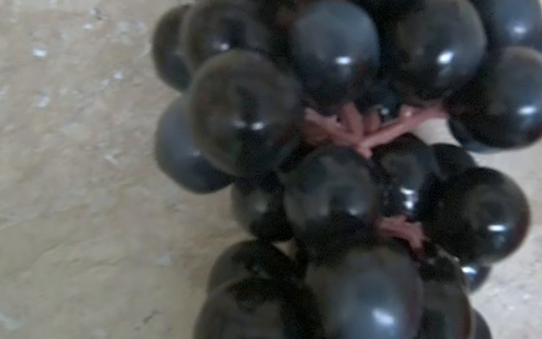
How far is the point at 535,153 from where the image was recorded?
4.83 inches

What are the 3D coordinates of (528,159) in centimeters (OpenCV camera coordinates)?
(7.8, -0.3, 12.2)

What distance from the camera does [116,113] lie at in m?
0.12

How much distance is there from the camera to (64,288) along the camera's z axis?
0.362ft

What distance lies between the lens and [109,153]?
0.383 feet

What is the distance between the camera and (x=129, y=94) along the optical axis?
0.12 m

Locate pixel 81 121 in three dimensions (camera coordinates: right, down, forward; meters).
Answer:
(-0.049, -0.012, 0.118)

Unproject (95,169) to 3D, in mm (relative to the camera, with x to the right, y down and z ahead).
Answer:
(-45, 0, 116)

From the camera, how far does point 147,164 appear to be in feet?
0.38

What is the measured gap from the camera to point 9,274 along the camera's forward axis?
11.0cm

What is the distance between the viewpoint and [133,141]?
4.63 inches

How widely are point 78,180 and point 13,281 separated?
2.7 cm

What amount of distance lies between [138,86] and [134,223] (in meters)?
0.03

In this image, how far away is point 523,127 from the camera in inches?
2.88
